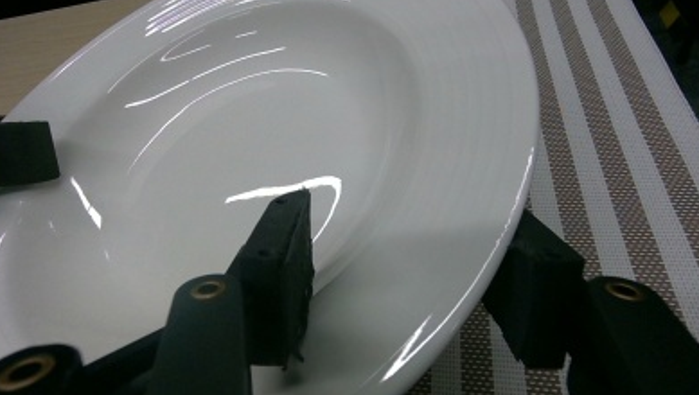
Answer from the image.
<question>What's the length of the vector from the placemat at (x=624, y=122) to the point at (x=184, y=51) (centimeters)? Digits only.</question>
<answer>22</answer>
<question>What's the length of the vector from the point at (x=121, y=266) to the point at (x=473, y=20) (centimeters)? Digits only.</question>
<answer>14</answer>
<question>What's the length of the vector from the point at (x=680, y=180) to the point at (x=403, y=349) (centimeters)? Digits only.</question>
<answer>18</answer>
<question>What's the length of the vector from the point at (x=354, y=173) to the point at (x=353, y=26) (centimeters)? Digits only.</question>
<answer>6</answer>
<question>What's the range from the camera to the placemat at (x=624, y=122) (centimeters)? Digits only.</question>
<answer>20</answer>
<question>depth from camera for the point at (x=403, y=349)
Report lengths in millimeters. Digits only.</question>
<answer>68</answer>
